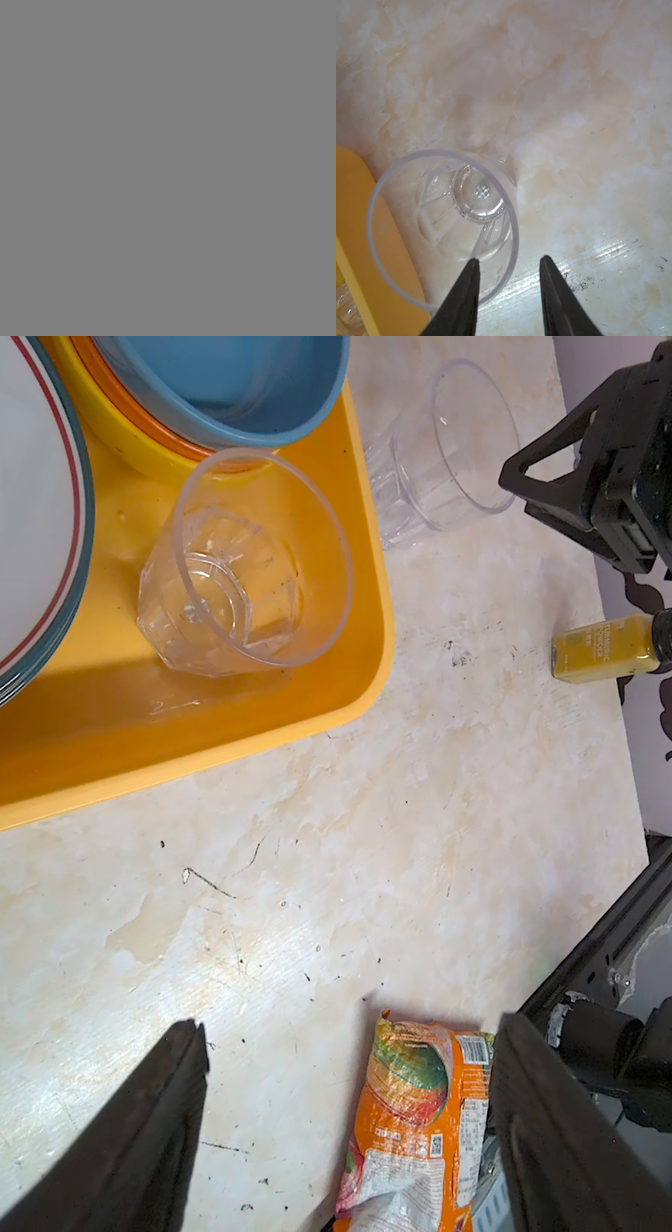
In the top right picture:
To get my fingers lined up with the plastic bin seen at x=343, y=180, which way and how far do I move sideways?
Best guess: 131 mm left.
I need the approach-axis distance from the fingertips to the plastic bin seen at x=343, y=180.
68 mm or so.
